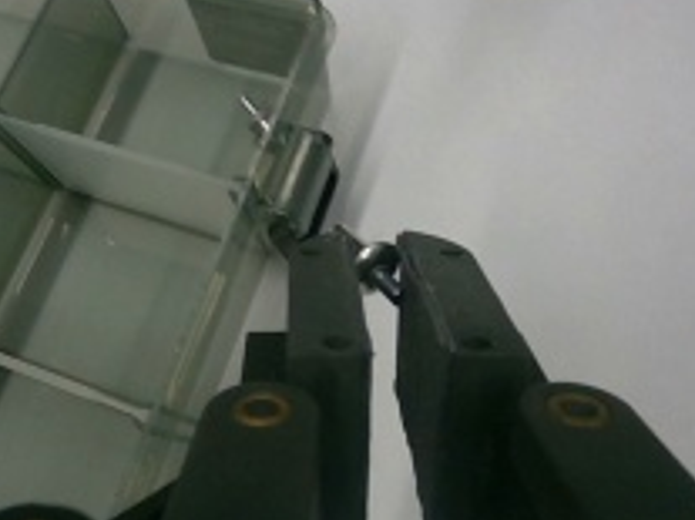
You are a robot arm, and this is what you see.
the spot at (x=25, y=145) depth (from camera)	6.6 in
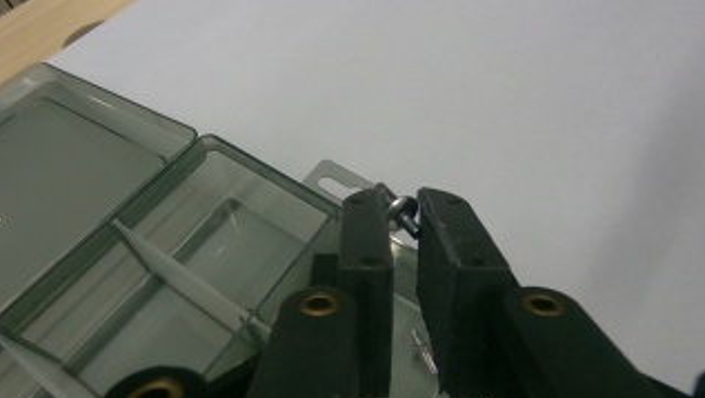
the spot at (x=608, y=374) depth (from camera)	2.2 in
